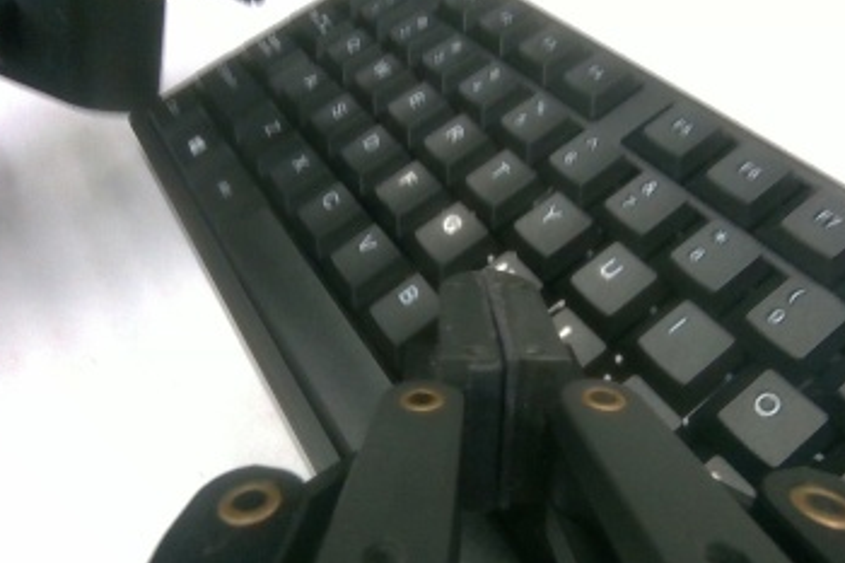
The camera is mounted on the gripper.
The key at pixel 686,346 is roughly 1.7 centimeters across.
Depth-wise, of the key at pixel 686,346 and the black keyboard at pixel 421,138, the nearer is the key.
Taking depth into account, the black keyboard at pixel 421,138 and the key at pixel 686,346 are 8.7 centimeters apart.
